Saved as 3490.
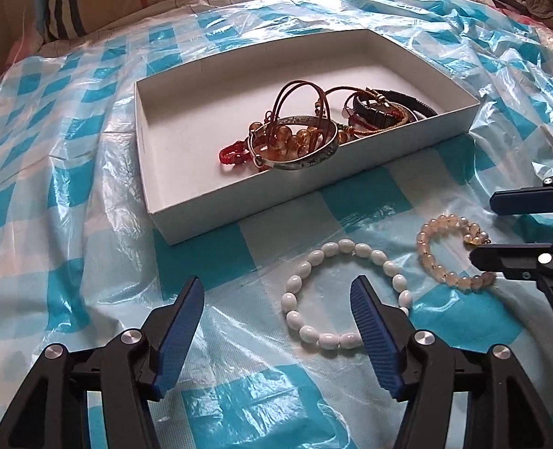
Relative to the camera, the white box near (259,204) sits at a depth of 175 millimetres.
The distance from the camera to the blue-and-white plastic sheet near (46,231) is 177 millimetres.
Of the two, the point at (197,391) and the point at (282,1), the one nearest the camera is the point at (197,391).
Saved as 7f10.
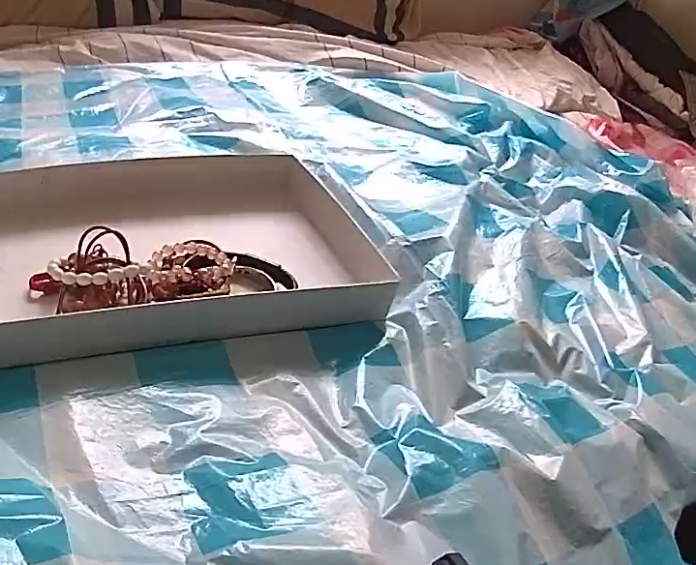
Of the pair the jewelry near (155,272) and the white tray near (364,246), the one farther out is the white tray.
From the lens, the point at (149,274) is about 363 millimetres away.
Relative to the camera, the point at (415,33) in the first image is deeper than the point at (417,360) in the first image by 275 millimetres.
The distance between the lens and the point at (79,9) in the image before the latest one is 496 millimetres.
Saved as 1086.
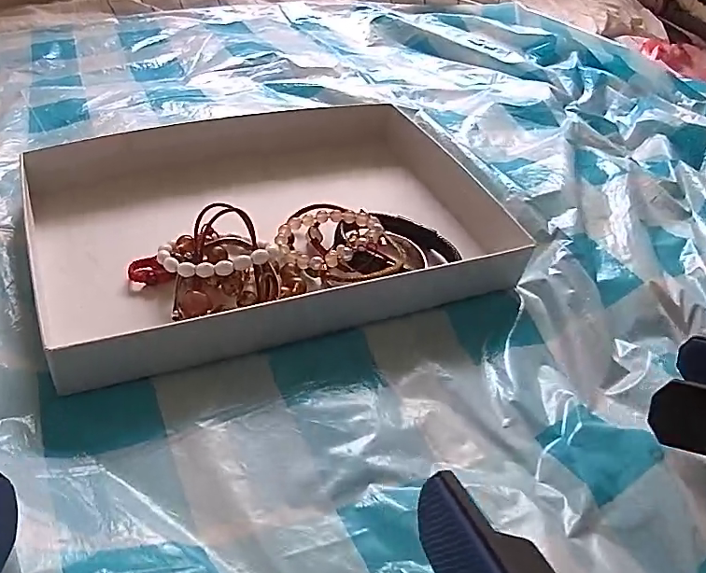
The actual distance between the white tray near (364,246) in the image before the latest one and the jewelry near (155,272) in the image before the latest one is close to 157 millimetres.
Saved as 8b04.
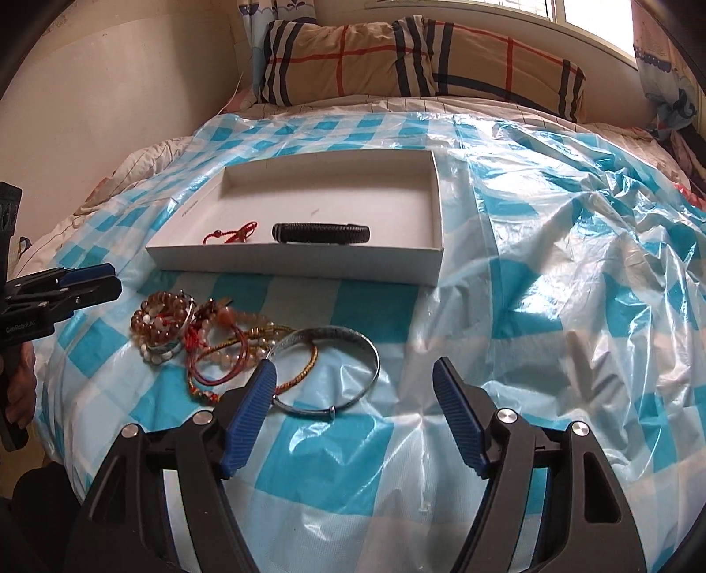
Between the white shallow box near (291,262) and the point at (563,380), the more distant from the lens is the white shallow box near (291,262).
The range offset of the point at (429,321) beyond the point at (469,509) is 88 millimetres.
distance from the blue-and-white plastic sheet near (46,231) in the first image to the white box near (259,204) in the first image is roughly 178 millimetres
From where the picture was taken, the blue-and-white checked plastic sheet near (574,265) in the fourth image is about 161 millimetres away.
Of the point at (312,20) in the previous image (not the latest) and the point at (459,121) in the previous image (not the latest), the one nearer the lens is the point at (459,121) in the previous image (not the latest).
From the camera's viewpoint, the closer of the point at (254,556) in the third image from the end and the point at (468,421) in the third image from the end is the point at (254,556) in the third image from the end.
